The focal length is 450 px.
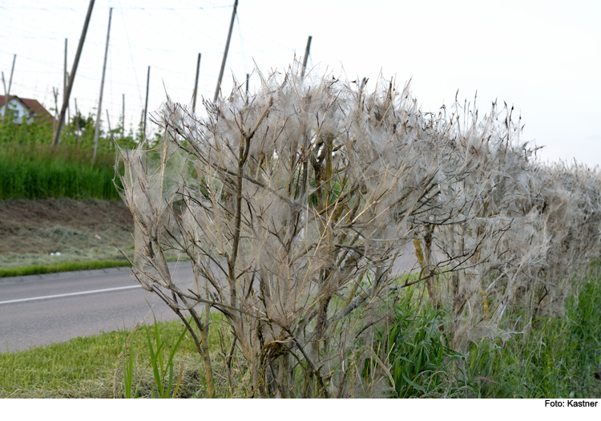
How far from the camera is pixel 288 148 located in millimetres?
2199

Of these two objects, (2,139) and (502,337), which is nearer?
(502,337)

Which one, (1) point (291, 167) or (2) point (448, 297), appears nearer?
(1) point (291, 167)

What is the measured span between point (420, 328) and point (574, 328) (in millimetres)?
3831

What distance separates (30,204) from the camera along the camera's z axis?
13.7 meters

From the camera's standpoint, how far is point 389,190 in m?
1.98

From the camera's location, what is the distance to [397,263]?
3275 millimetres

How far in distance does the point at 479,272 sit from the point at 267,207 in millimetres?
2225

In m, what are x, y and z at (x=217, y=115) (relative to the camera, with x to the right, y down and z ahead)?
(-0.41, -0.48, 2.27)

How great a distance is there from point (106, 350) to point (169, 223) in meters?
2.55

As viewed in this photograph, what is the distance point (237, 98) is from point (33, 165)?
14269 millimetres

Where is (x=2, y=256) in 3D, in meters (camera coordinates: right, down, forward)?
(-6.95, 1.06, 10.59)

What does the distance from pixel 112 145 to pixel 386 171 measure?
2006 cm

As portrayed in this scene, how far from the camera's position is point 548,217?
5.03 m

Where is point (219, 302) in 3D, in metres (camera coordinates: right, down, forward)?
(-0.36, 0.41, 2.04)

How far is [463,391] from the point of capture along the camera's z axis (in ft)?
10.2

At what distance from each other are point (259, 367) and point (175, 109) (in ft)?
4.45

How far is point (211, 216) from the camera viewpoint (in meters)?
2.38

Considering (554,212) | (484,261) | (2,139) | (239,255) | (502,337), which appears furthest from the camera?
(2,139)

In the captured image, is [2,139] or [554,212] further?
[2,139]

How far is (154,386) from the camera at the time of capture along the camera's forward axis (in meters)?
3.08

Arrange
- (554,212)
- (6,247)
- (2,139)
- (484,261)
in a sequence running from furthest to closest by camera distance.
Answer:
(2,139) → (6,247) → (554,212) → (484,261)

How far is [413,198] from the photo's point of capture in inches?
88.8
